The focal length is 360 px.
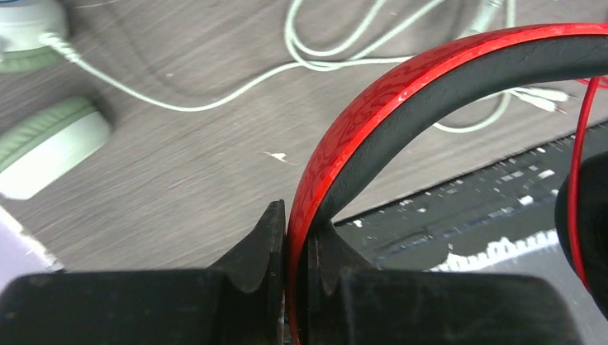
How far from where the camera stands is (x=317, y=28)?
301 mm

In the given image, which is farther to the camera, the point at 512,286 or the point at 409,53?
the point at 409,53

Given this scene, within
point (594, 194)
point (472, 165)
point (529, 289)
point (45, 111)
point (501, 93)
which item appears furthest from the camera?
point (472, 165)

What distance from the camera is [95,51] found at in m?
0.316

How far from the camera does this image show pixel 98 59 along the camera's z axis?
32.0 centimetres

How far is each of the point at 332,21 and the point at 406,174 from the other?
0.552 feet

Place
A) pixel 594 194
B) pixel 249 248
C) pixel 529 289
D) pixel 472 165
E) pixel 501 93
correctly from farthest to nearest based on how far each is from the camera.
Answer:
pixel 472 165 > pixel 501 93 > pixel 594 194 > pixel 249 248 > pixel 529 289

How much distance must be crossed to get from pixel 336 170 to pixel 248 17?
245 millimetres

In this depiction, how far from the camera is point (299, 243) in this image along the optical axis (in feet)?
0.333

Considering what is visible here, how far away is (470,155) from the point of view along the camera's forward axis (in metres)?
0.355

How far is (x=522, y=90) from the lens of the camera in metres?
0.317

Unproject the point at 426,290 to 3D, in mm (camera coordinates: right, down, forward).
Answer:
(12, 12, 35)

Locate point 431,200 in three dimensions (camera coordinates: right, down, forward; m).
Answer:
(0.136, 0.030, 0.381)

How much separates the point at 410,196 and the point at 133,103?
0.295m

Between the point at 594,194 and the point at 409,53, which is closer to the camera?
the point at 594,194

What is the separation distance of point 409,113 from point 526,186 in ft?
1.113

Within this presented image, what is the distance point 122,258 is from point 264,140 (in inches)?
9.69

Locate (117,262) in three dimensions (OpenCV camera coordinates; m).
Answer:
(-0.232, 0.112, 0.442)

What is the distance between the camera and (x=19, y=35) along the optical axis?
23.8 centimetres

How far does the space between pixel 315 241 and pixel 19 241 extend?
0.528 m

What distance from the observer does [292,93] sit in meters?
0.330

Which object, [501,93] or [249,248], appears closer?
[249,248]

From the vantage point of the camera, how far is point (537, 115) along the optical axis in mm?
332
